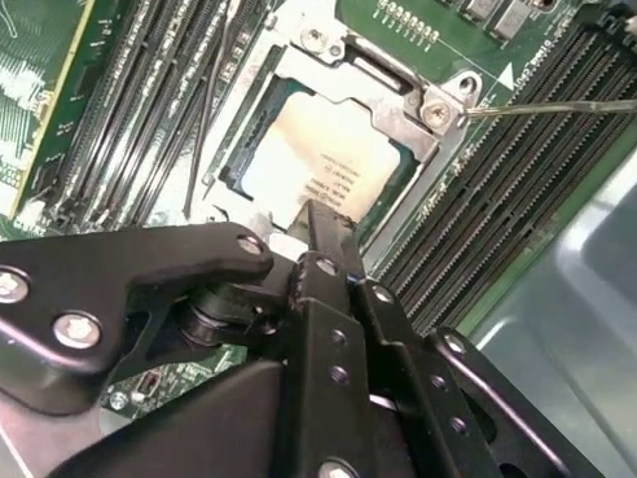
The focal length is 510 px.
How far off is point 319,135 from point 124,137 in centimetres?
6.6

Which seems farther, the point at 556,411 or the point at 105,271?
the point at 556,411

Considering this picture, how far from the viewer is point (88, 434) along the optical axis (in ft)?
0.213

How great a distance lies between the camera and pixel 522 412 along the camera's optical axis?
10.5cm

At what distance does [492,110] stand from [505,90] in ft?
0.073

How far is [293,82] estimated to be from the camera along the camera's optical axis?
167 mm

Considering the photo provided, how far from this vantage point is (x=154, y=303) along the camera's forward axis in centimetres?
9.0

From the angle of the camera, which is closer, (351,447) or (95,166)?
(351,447)

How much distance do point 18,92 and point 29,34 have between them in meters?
0.020

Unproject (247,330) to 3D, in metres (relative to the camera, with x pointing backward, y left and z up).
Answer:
(-0.112, 0.016, -0.020)

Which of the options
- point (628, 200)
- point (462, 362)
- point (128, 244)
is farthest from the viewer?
point (628, 200)

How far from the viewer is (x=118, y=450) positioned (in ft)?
0.190

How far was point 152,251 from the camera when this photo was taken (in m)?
0.091

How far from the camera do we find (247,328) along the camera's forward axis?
112mm

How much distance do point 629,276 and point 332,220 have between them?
98 millimetres

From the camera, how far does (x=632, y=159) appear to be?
0.619 ft

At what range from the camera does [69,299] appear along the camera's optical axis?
70mm

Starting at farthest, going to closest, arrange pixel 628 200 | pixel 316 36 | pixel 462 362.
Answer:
pixel 628 200
pixel 316 36
pixel 462 362

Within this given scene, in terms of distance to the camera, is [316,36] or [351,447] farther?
[316,36]

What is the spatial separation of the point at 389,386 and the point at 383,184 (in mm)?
95

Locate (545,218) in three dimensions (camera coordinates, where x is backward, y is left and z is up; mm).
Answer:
(-194, -83, 7)

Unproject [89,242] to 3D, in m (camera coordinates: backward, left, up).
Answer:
(-0.084, 0.039, -0.001)

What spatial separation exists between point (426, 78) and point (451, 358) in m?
0.099
